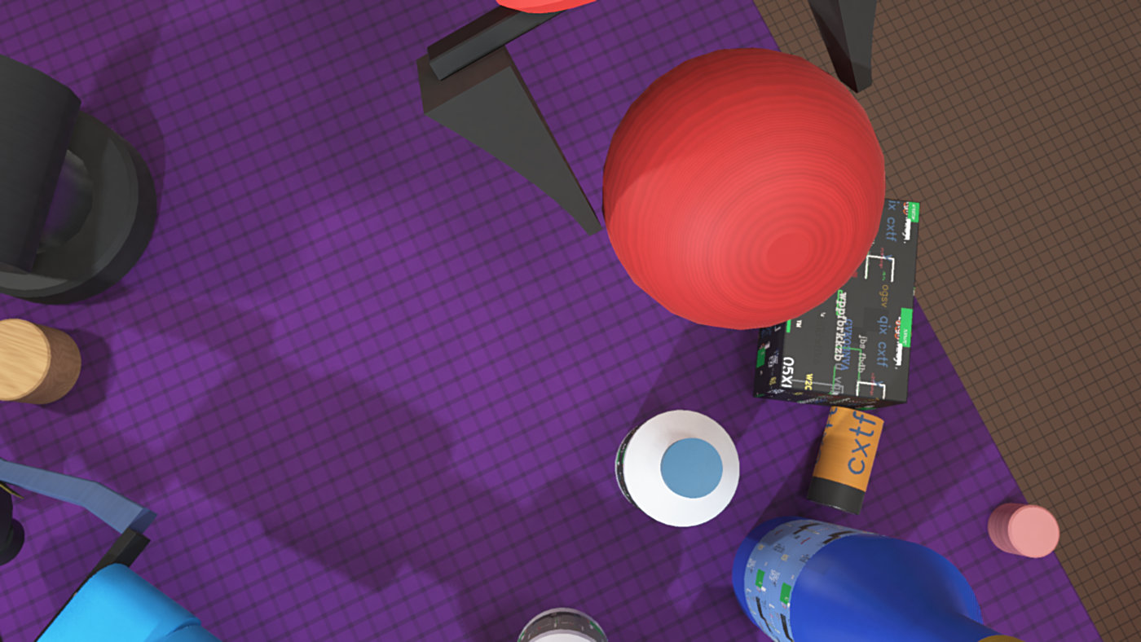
At what distance from the camera does pixel (623,492) appear? A rough figure will do. -> 58 centimeters, roughly.
Who's closer to the camera, the bottle at (678,468) or the battery at (845,459)? -> The bottle is closest.
What is the depth value of pixel (840,177)? A rough figure will do. -> That's 24 centimeters.
How far is the cylinder at (1024,529) from where the picture was taken? A rough figure will do. -> I'd say 56 centimeters.
